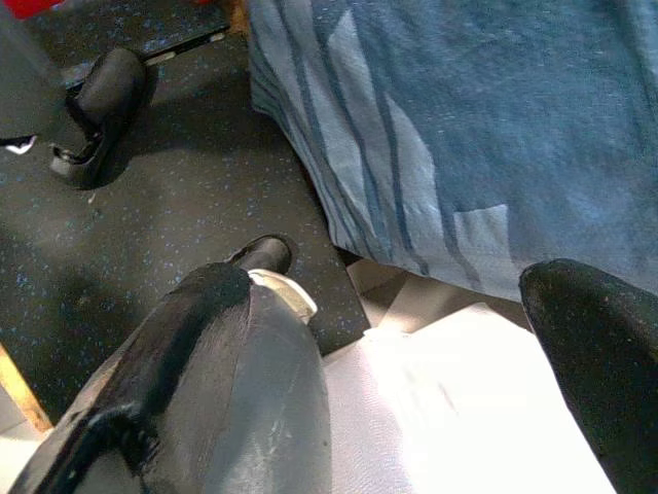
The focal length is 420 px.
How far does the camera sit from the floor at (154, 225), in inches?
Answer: I'd estimate 24.0 inches.
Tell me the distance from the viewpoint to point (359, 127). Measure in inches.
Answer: Roughly 11.9 inches.
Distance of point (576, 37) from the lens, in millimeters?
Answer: Roughly 144 millimeters.
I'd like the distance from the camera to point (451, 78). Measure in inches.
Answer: Close to 7.7 inches.
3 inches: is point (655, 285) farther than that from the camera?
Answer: yes
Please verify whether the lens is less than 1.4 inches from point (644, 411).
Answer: no
